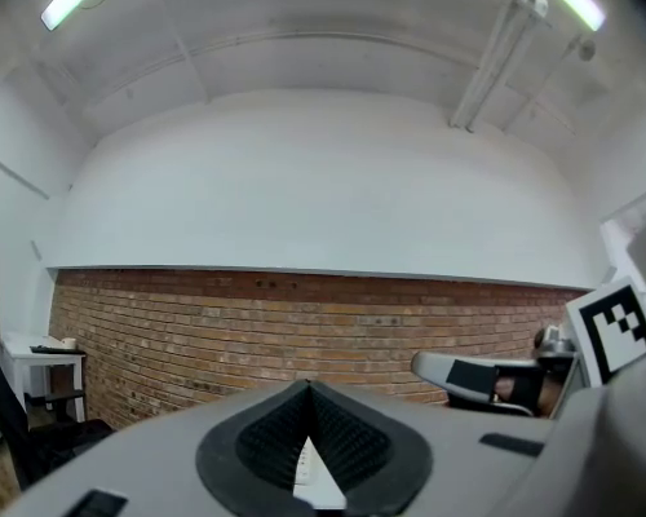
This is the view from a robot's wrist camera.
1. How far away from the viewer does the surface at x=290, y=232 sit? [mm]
985 mm
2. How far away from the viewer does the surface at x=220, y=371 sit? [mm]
846 mm
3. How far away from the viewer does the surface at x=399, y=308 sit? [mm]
1017 mm
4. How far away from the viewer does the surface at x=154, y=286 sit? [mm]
995 mm
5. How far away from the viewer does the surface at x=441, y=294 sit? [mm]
1056 mm
